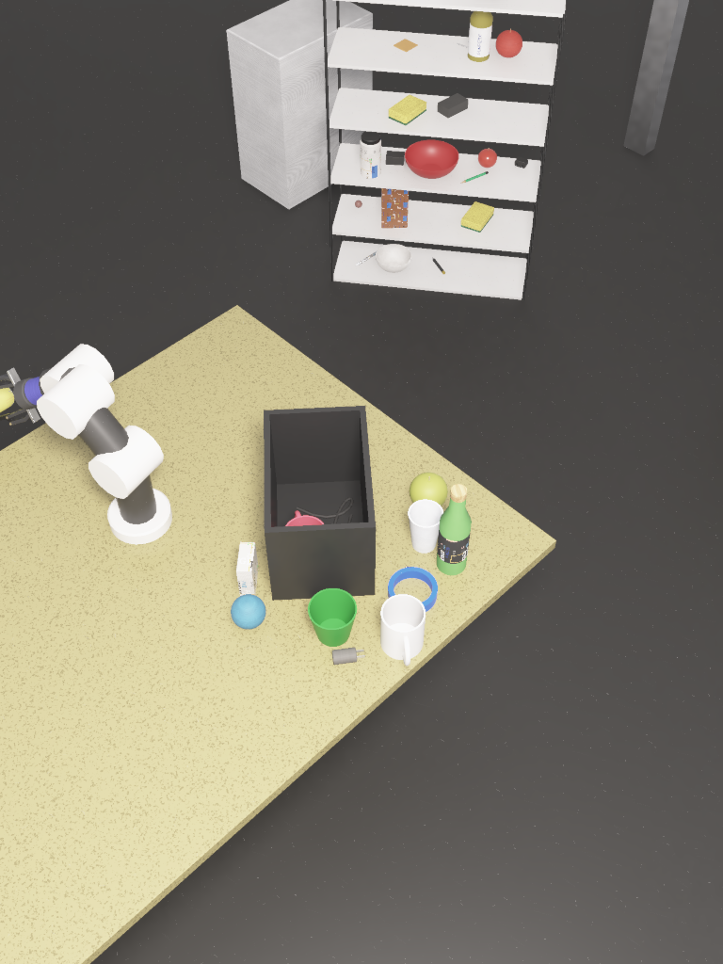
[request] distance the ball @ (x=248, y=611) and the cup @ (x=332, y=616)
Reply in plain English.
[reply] About 0.17 meters, straight-line.
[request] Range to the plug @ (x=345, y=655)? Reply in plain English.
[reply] Maybe 2.02 meters.
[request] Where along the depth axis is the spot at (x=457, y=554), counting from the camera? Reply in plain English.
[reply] The spot at (x=457, y=554) sits about 2.11 meters away.
